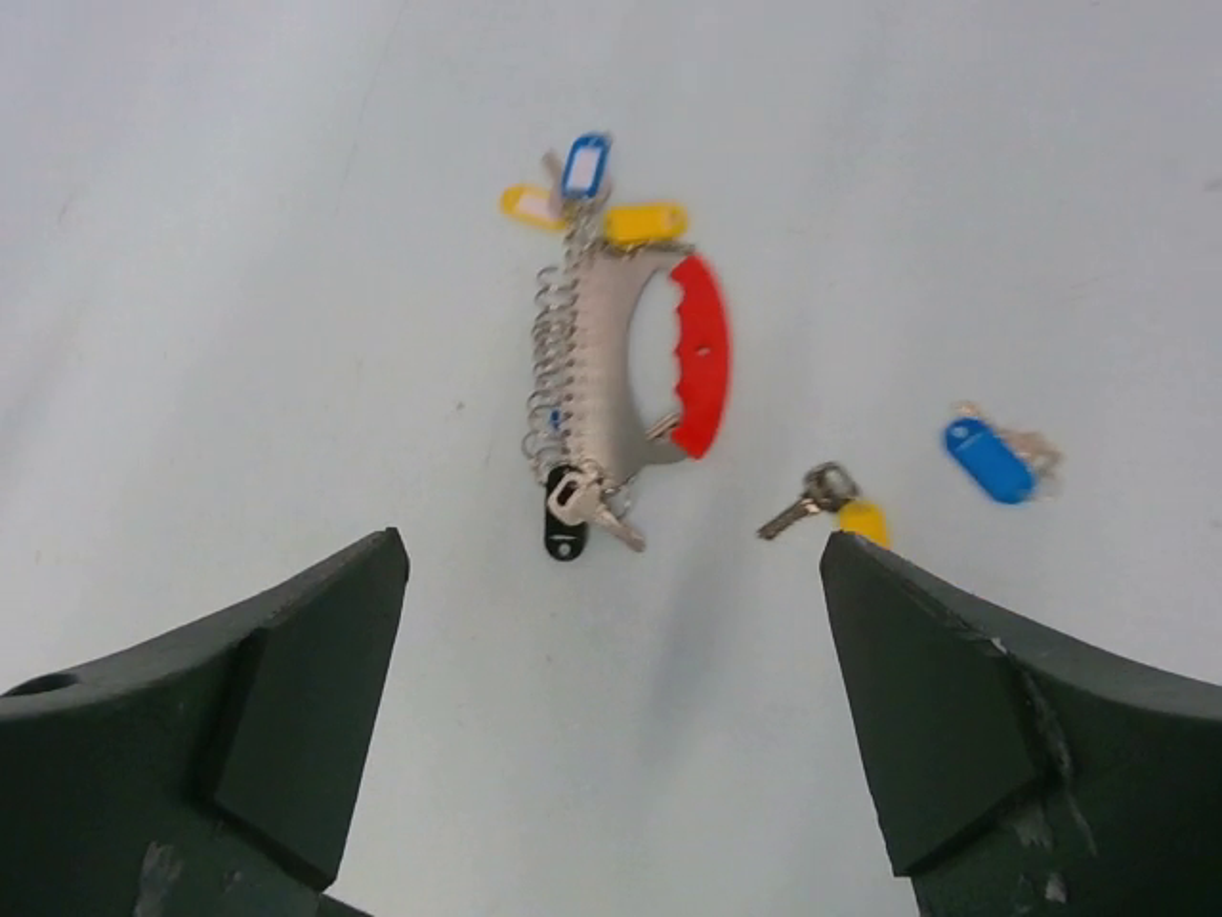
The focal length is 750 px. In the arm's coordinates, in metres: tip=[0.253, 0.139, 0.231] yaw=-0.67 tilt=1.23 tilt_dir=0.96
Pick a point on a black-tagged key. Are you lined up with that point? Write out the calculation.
Black-tagged key: at (558, 530)
Going straight down, the gripper lands at: (703, 650)
Offset right in the picture ≈ -0.072 m
Offset up in the picture ≈ 0.062 m
Picture right, in the arm's axes = (cos(yaw), sin(yaw)) = (cos(-0.67), sin(-0.67)) = (0.784, -0.621)
Picture up, in the arm's axes = (-sin(yaw), cos(yaw)) = (0.621, 0.784)
Move = offset right · picture right + offset up · picture up = -0.072 · (0.784, -0.621) + 0.062 · (0.621, 0.784) = (-0.018, 0.093) m
Target = tip + move = (0.253, 0.139) + (-0.018, 0.093) = (0.235, 0.232) m
Distance to move = √((-0.018)² + 0.093²) = 0.095 m
Lined up (within 0.02 m)? 0.095 ≥ 0.02, so no
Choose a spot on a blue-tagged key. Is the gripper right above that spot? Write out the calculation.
Blue-tagged key: at (587, 165)
Going straight down, the gripper lands at: (703, 650)
Offset right in the picture ≈ -0.058 m
Offset up in the picture ≈ 0.288 m
Picture right, in the arm's axes = (cos(yaw), sin(yaw)) = (cos(-0.67), sin(-0.67)) = (0.784, -0.621)
Picture up, in the arm's axes = (-sin(yaw), cos(yaw)) = (0.621, 0.784)
Move = offset right · picture right + offset up · picture up = -0.058 · (0.784, -0.621) + 0.288 · (0.621, 0.784) = (0.133, 0.262) m
Target = tip + move = (0.253, 0.139) + (0.133, 0.262) = (0.386, 0.401) m
Distance to move = √(0.133² + 0.262²) = 0.294 m
Lined up (within 0.02 m)? 0.294 ≥ 0.02, so no
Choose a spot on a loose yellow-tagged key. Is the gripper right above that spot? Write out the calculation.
Loose yellow-tagged key: at (837, 505)
Going straight down, the gripper lands at: (703, 650)
Offset right in the picture ≈ 0.068 m
Offset up in the picture ≈ 0.068 m
Picture right, in the arm's axes = (cos(yaw), sin(yaw)) = (cos(-0.67), sin(-0.67)) = (0.784, -0.621)
Picture up, in the arm's axes = (-sin(yaw), cos(yaw)) = (0.621, 0.784)
Move = offset right · picture right + offset up · picture up = 0.068 · (0.784, -0.621) + 0.068 · (0.621, 0.784) = (0.096, 0.011) m
Target = tip + move = (0.253, 0.139) + (0.096, 0.011) = (0.349, 0.150) m
Distance to move = √(0.096² + 0.011²) = 0.097 m
Lined up (within 0.02 m)? 0.097 ≥ 0.02, so no
